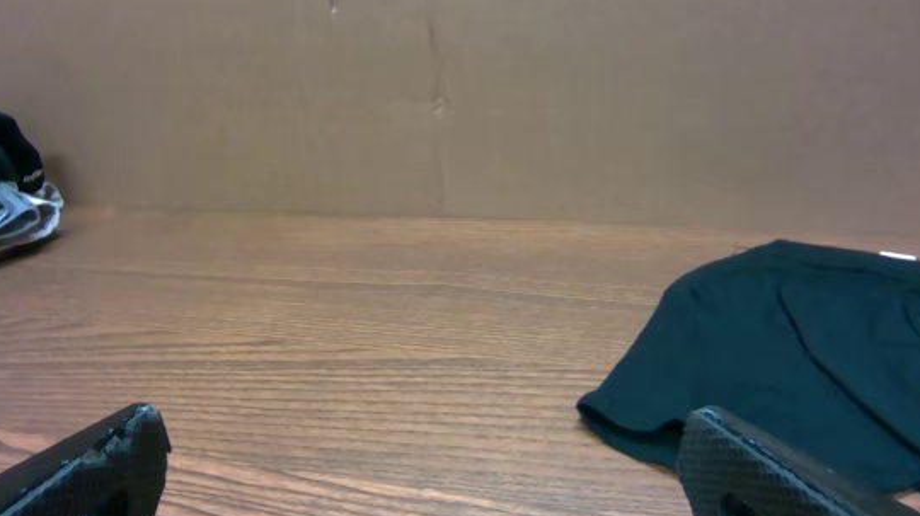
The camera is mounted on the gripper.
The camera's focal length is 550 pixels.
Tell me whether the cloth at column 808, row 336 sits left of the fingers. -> No.
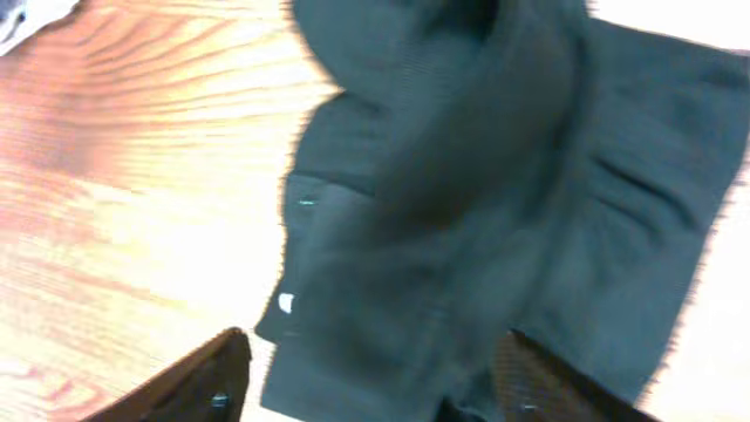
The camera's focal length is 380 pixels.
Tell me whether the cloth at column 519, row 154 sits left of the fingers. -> No.
